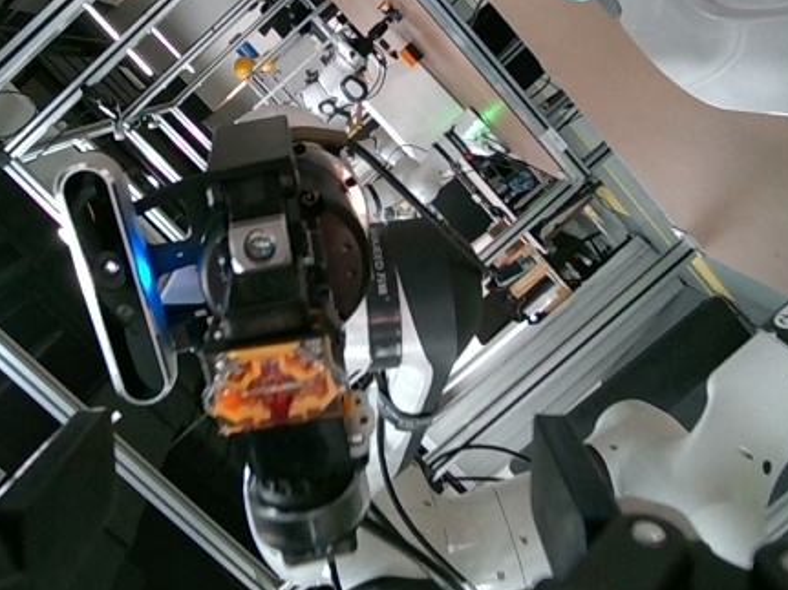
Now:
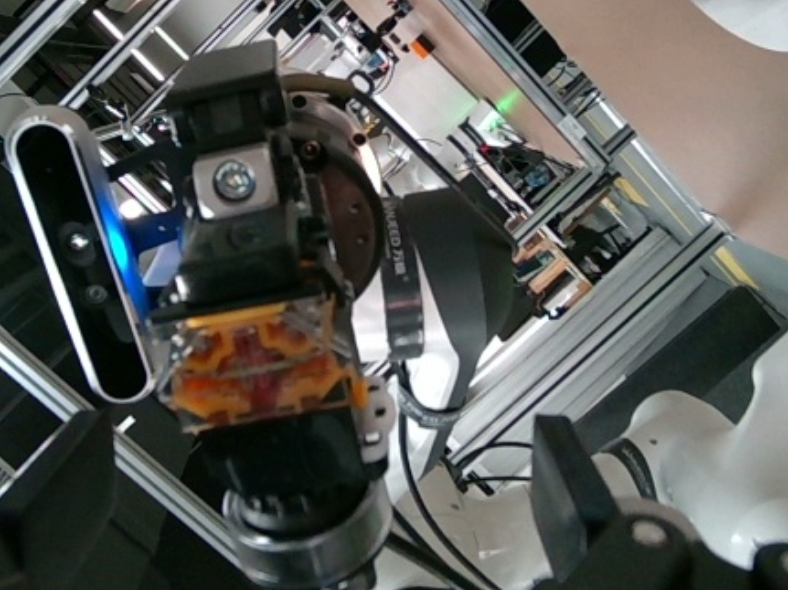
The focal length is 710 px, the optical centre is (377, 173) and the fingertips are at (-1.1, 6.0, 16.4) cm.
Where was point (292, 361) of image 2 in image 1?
[301, 383]
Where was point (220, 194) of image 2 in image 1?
[248, 254]
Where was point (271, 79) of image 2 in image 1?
[286, 157]
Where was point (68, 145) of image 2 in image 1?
[106, 187]
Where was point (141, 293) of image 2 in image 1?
[160, 309]
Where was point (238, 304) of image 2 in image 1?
[265, 341]
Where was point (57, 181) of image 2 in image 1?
[96, 217]
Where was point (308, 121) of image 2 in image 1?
[307, 169]
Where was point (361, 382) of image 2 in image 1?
[350, 398]
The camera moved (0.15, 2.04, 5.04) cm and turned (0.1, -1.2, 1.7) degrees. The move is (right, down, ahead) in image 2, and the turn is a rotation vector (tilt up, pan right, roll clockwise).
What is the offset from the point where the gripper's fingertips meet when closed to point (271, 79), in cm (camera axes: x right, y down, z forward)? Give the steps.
Same point in image 1: (286, 157)
Lens distortion: small
With the camera's turn undone = (286, 157) rotated by (-0.1, 1.2, -1.7) degrees = (301, 161)
Shift in y = 161 − 79 = 82 px
Pixels from centre = 161 − 173 = -12 px
Depth = (focal length × move down − pixels from centre × move ahead) / shift = (710 × 2.04 − (-12) × 5.04) / 82 = (1448.4 − (-60.48)) / 82 = 1508.88 / 82 = 18.4 cm
Right of the camera = (x − centre x) × depth / focal length = (271 − 377) × 18.4 / 710 = -2.7 cm
Down from the camera = (y − centre y) × depth / focal length = (79 − 173) × 18.4 / 710 = -2.4 cm
Offset = (right, down, depth) − fingertips = (-2.7, -2.4, 18.4) − (-1.1, 6.0, 16.4) = (-1.6, -8.4, 2.0) cm
Between the fingers? no
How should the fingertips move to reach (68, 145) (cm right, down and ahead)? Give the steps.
Same point in image 1: (106, 187)
Lens distortion: small
With the camera's turn undone = (106, 187) rotated by (-0.1, 1.2, -1.7) degrees = (123, 196)
Shift in x = 123 − 68 = 55 px
Pixels from centre = 123 − 377 = -254 px
Depth = (focal length × move right − pixels from centre × move ahead) / shift = (710 × 0.15 − (-254) × 5.04) / 55 = (106.5 − (-1280.16)) / 55 = 1386.66 / 55 = 25.2 cm
Right of the camera = (x − centre x) × depth / focal length = (68 − 377) × 25.2 / 710 = -11.0 cm
Down from the camera = (y − centre y) × depth / focal length = (145 − 173) × 25.2 / 710 = -1.0 cm
Offset = (right, down, depth) − fingertips = (-11.0, -1.0, 25.2) − (-1.1, 6.0, 16.4) = (-9.9, -7.0, 8.8) cm
Between the fingers? no
